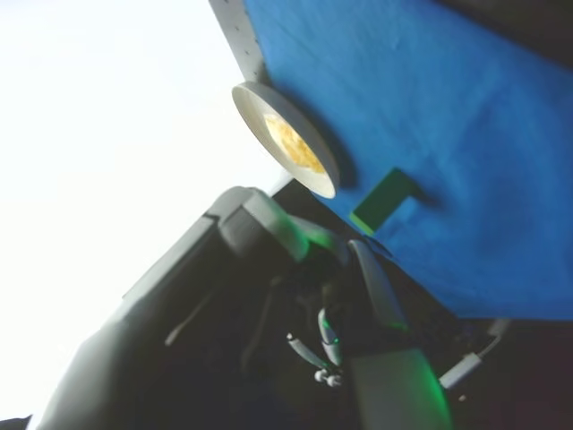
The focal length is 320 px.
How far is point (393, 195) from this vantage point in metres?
0.246

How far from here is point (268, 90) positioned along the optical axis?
0.295 meters
